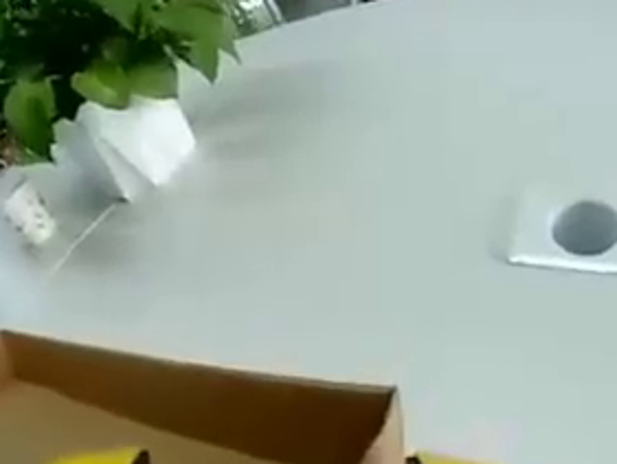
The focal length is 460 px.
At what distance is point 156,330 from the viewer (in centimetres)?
30.3

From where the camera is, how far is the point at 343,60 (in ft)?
1.900

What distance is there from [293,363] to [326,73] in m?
0.428

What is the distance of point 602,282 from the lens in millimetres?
190

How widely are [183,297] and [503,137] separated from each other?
0.258 meters

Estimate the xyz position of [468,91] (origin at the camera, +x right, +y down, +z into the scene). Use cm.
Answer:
(14.3, -12.4, 38.1)

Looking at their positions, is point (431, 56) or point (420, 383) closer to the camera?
point (420, 383)

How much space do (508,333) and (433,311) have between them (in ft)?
0.136

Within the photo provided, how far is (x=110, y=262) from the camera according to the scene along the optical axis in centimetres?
41.5

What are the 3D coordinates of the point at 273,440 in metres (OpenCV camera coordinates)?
(-0.013, 0.081, 0.167)

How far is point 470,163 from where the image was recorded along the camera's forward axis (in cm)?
30.2

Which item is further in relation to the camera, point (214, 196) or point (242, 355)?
point (214, 196)

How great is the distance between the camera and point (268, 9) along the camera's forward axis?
4921 millimetres

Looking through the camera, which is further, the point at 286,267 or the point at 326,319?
the point at 286,267

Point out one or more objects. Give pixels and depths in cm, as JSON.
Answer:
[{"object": "table", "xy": [541, 357], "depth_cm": 17.8}, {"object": "box", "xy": [124, 434], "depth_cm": 21.0}]

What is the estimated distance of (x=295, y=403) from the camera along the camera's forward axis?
15.4 cm

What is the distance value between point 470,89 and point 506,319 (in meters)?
0.252

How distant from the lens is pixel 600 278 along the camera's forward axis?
7.56 inches
